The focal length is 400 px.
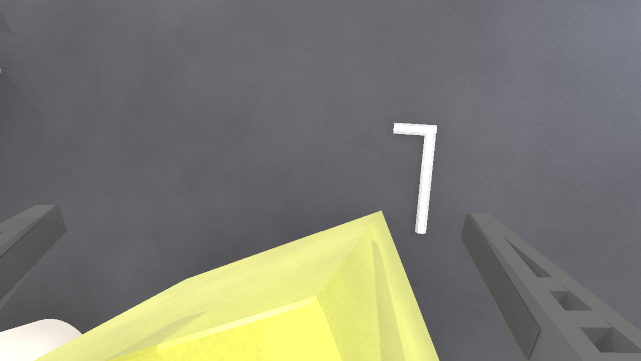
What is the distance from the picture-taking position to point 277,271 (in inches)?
4.06

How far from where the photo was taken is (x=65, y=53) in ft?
0.621

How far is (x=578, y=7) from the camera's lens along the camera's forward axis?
0.444ft

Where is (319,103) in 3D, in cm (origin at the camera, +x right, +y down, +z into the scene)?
(0.0, -3.1, 16.0)

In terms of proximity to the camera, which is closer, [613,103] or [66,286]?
[613,103]

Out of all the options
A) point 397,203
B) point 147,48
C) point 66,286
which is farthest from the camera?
point 66,286

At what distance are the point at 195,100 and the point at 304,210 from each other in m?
0.067

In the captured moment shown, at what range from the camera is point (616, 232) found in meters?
0.137

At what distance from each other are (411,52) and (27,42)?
182mm

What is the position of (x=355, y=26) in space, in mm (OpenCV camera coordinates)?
(13, -59, 154)

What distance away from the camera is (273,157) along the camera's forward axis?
0.547 feet

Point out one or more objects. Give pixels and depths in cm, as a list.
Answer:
- hex key (425, 167): 14.8 cm

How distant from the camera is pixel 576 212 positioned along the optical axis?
14.0 centimetres

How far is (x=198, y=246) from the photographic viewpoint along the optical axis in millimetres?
179

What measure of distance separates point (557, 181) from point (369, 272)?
0.275 feet

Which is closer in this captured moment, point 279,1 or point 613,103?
point 613,103

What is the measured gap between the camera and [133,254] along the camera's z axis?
0.615ft

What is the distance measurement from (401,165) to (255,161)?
6.0 centimetres
